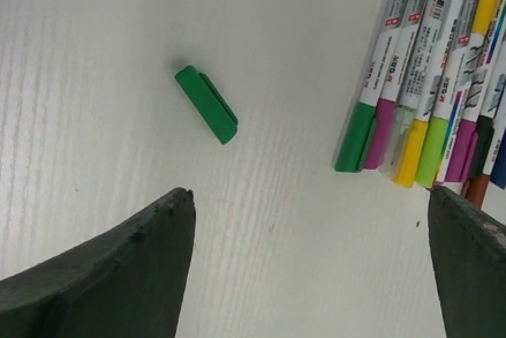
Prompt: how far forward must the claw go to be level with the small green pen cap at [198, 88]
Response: 3.7 in

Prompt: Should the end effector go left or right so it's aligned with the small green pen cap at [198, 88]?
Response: left

